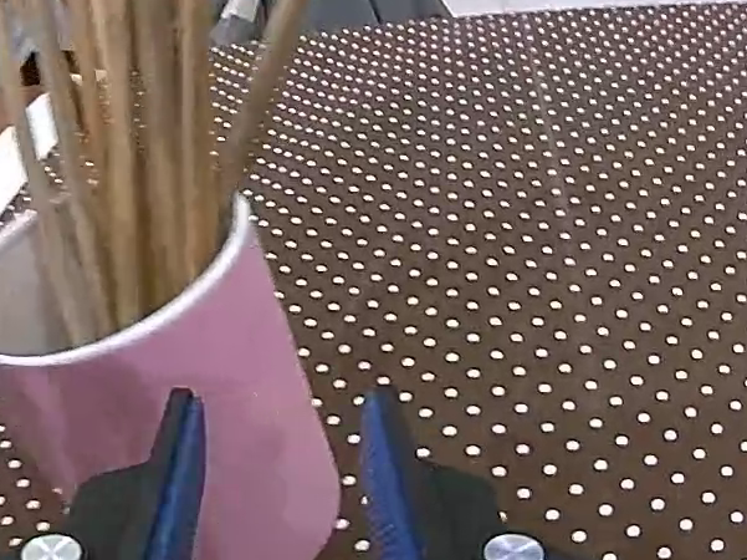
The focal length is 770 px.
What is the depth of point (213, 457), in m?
0.184
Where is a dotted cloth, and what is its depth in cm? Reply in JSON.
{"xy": [702, 276], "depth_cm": 27.5}
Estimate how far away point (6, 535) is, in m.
0.255
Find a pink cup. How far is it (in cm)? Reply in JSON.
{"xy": [81, 412], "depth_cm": 16.8}
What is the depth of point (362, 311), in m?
0.313
